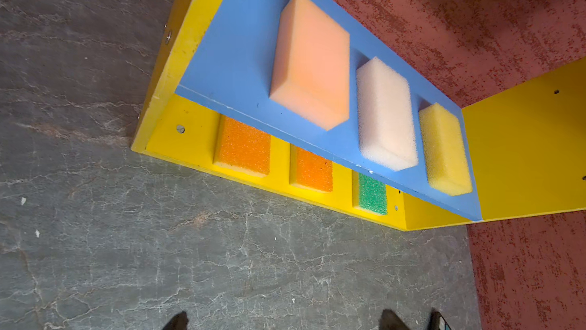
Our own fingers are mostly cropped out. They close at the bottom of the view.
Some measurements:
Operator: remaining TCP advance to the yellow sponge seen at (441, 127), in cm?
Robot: Around 29.7 cm forward.
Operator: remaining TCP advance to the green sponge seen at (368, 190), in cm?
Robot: Around 34.5 cm forward.
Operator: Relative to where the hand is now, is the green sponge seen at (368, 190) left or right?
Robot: From what I can see, right.
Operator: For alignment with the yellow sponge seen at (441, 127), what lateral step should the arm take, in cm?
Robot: Just about 22.2 cm right.
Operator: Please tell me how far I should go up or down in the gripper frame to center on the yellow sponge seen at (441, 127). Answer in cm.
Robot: It's 2.9 cm down.
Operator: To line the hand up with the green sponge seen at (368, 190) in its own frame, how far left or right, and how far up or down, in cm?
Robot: Move the gripper 15.2 cm right and 15.1 cm down.
